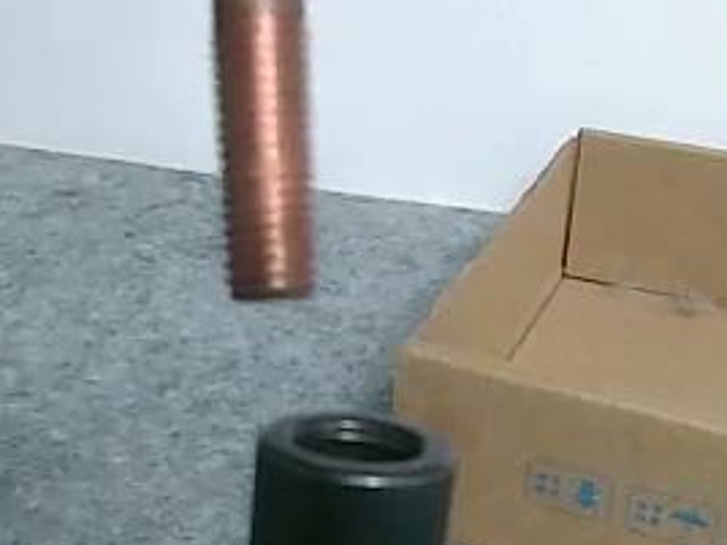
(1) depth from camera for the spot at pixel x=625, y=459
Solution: Roughly 0.253 m.
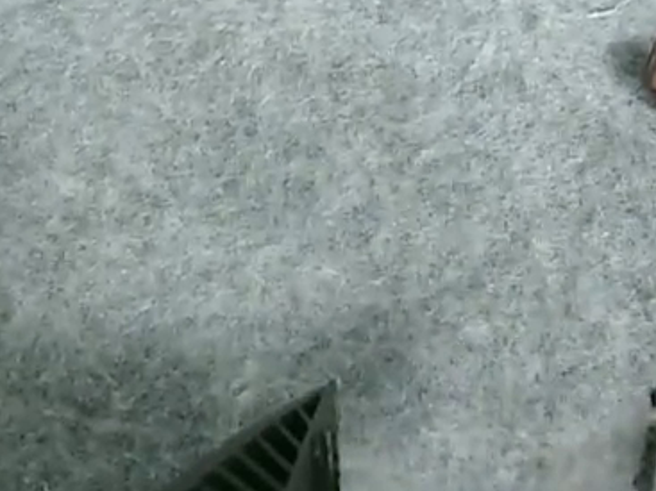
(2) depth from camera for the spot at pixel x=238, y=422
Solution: Roughly 0.186 m.
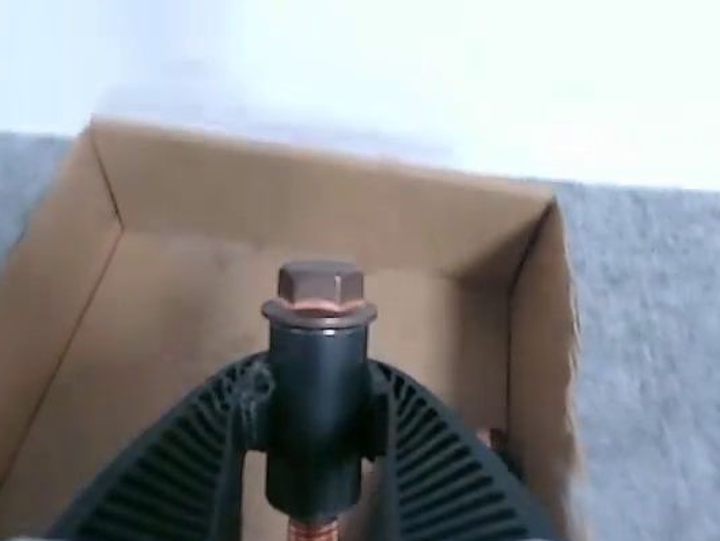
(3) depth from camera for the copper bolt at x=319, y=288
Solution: Roughly 0.111 m.
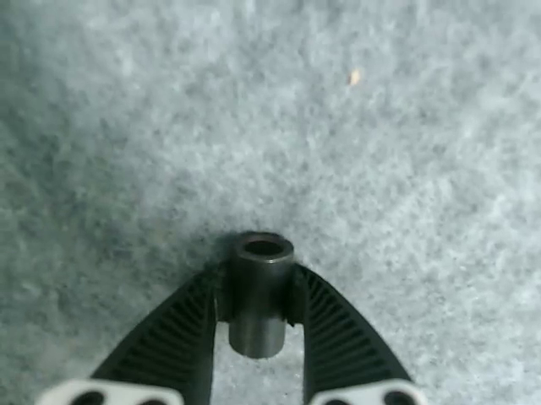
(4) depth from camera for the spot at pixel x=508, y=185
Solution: Roughly 0.103 m.
